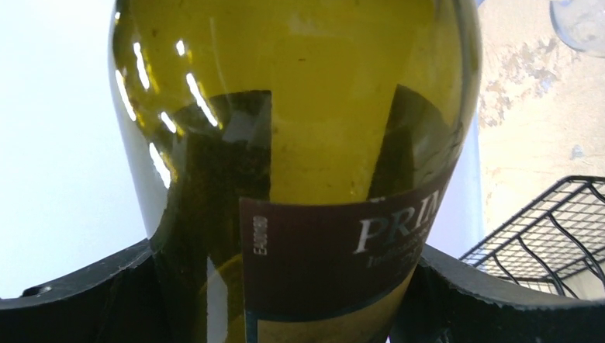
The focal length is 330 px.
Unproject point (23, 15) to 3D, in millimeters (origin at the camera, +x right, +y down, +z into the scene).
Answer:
(-450, -251, 531)

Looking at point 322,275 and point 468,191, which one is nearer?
point 322,275

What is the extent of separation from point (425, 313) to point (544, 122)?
458 mm

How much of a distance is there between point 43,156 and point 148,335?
0.53 m

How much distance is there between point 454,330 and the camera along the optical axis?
7.5 centimetres

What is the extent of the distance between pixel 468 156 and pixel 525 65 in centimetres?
17.7

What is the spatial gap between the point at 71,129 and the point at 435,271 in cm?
58.6

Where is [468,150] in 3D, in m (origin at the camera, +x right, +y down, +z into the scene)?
(0.303, -0.039, 0.603)

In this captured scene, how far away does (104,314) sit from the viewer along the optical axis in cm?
8.0

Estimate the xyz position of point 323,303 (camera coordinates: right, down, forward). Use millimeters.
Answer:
(4, 27, 67)

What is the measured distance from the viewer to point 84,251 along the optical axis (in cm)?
48.9

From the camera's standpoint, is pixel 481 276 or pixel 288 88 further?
pixel 481 276

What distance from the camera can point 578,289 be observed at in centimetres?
36.3

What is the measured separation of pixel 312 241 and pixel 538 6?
1.906 feet

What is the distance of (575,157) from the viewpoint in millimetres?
385

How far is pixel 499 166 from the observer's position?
0.52 m

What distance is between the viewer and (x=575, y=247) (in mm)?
372

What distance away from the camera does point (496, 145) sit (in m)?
0.53

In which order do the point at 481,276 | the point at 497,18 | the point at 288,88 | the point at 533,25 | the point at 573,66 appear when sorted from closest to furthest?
1. the point at 288,88
2. the point at 481,276
3. the point at 573,66
4. the point at 533,25
5. the point at 497,18

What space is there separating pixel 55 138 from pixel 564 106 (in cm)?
71.1

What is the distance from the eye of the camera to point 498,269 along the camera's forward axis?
0.44 meters

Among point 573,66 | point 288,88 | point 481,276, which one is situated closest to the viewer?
point 288,88

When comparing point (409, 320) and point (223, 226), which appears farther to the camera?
point (409, 320)
